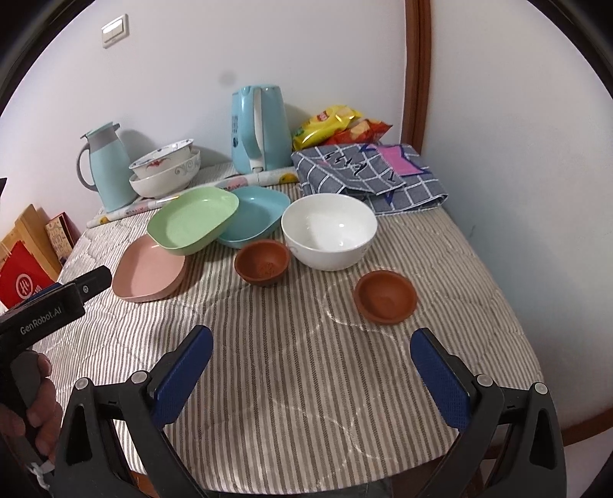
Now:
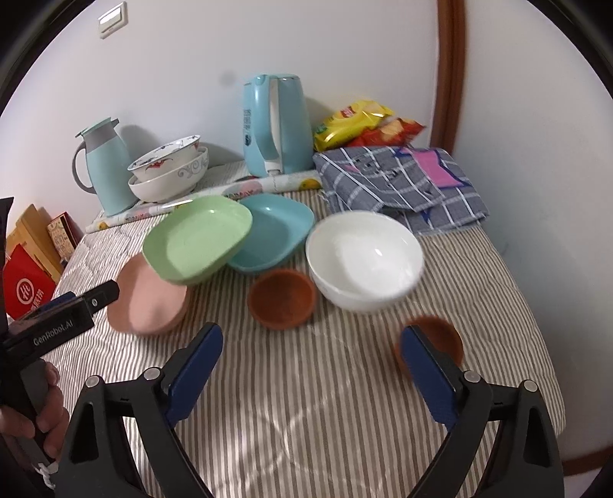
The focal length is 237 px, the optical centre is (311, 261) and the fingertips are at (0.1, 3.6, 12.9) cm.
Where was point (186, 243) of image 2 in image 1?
[183, 225]
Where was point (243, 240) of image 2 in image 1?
[230, 219]
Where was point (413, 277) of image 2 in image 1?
[372, 243]
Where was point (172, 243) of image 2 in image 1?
[171, 225]
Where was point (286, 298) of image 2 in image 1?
[266, 261]
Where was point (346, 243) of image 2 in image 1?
[315, 218]
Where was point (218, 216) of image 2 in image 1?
[210, 203]
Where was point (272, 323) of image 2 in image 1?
[254, 280]
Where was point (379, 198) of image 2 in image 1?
[343, 183]
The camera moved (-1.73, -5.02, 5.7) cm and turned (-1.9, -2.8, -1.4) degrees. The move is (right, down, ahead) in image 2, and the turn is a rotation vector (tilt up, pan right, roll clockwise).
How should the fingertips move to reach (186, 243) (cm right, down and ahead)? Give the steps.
Same point in image 1: (183, 225)
Lens distortion: too large to triangulate
Depth by eye ≈ 29.7 cm
Right of the camera ≈ -17.3 cm
Down from the camera ≈ -2.5 cm
Offset = (right, down, depth) - fingertips = (-17.3, -2.5, 29.7) - (0.1, 3.6, 12.9) = (-17.4, -6.1, 16.8) cm
Between the fingers? no
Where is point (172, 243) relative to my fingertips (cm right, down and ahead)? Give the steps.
Same point in image 1: (171, 225)
Lens distortion: too large to triangulate
Depth by eye ≈ 29.8 cm
Right of the camera ≈ -20.0 cm
Down from the camera ≈ -2.5 cm
Offset = (right, down, depth) - fingertips = (-20.0, -2.5, 29.8) - (0.1, 3.6, 12.9) = (-20.1, -6.1, 16.9) cm
Between the fingers? no
